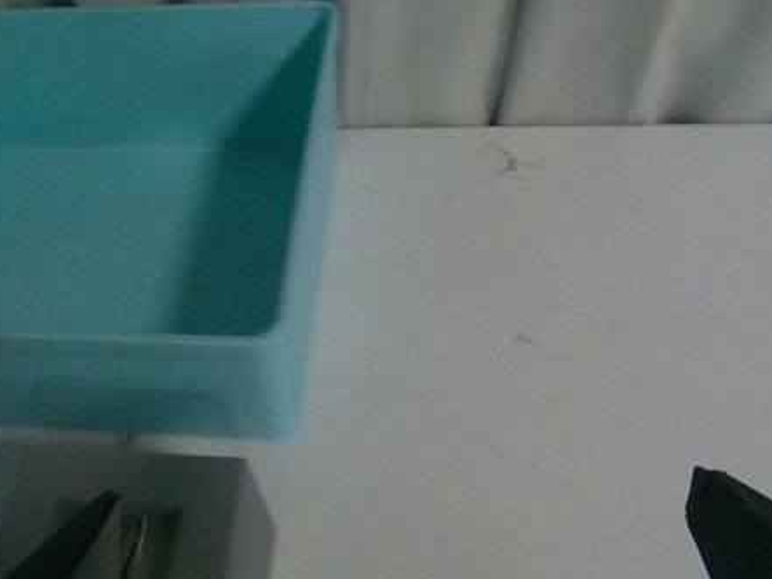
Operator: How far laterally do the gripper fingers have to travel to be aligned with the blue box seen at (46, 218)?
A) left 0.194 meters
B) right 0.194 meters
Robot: A
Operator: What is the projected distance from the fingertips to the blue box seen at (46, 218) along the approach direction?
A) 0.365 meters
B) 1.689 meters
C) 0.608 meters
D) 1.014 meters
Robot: A
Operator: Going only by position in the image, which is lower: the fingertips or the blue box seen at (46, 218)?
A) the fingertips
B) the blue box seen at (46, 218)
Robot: A
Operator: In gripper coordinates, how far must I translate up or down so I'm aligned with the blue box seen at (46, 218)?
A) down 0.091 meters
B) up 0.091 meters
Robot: A
